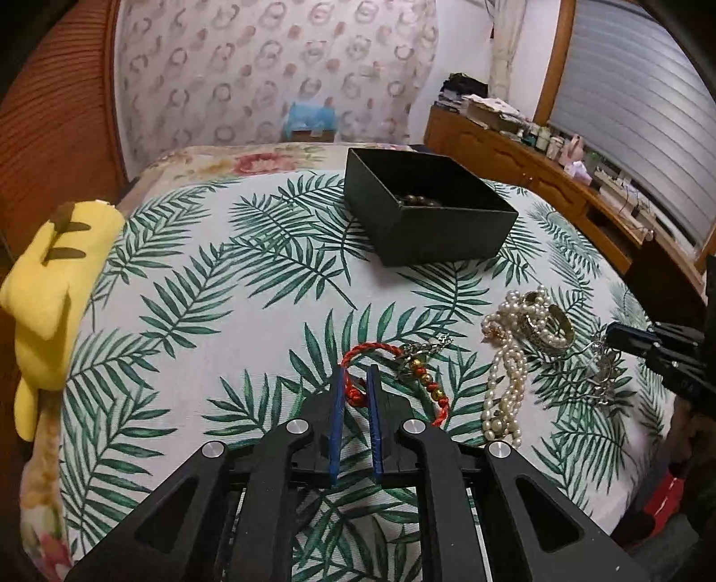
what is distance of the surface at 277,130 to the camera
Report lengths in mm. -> 1660 mm.
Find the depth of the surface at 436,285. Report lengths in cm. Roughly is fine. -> 21 cm.
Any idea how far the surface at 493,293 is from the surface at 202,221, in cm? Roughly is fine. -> 28 cm.
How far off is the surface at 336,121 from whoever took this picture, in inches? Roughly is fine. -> 67 in.
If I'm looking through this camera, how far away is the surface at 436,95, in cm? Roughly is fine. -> 173 cm.
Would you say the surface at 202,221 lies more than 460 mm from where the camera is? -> No.
